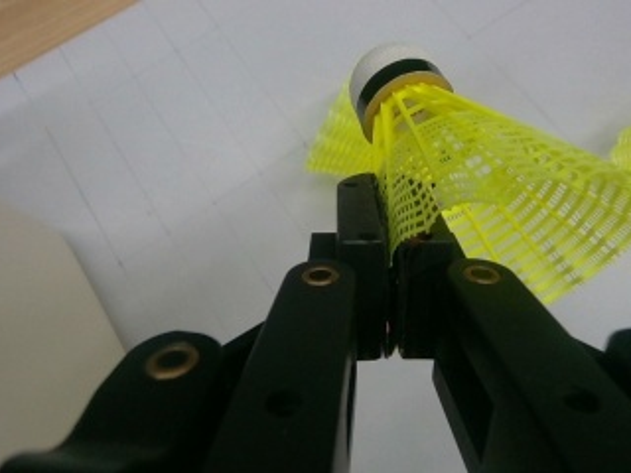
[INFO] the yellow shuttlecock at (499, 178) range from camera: 10 centimeters
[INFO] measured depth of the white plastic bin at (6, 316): 16 centimeters
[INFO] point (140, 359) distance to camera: 6 centimeters
